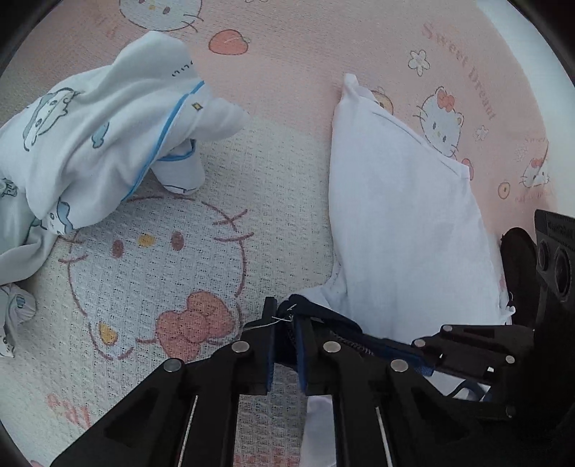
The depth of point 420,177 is 248 millimetres.
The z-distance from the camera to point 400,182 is 220 millimetres.
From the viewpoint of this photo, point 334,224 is 166 millimetres away.
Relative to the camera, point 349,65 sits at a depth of 254 millimetres.
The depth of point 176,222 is 124 millimetres.
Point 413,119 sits 311 millimetres from the camera.
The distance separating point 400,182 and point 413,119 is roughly 215 millimetres.
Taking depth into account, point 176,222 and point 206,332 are 68 millimetres apart.
